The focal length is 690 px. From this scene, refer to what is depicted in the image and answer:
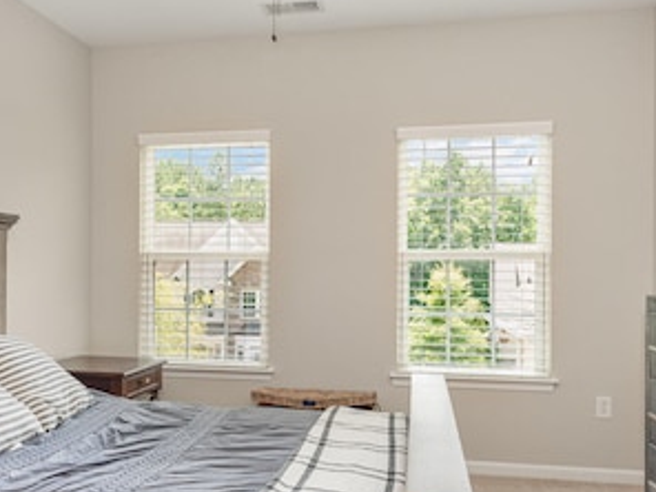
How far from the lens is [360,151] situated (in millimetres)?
4431

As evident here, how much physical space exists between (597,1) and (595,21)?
0.62ft

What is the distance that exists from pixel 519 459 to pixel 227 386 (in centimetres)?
187

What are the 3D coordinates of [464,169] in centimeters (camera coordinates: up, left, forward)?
(48, -84, 439)

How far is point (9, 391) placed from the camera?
8.50 feet

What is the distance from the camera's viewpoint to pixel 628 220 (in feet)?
13.8

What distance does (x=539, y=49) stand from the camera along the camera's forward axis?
4268 mm

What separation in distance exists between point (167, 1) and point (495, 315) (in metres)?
2.71

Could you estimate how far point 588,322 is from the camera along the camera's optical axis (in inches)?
167

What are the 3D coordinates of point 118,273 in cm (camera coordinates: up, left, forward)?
(-19, 145, 468)

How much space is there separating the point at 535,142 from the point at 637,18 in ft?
2.95

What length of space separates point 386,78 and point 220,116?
1.11 meters

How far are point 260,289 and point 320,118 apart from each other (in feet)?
3.86

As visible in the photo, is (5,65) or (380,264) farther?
(380,264)

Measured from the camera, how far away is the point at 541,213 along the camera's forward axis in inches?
170

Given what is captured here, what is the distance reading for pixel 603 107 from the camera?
13.9ft

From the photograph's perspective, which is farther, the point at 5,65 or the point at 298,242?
the point at 298,242

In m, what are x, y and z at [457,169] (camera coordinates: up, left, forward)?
(0.48, -0.80, 4.39)

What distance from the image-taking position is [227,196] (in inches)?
182

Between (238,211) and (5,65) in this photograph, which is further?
(238,211)

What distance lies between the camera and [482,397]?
4.30m
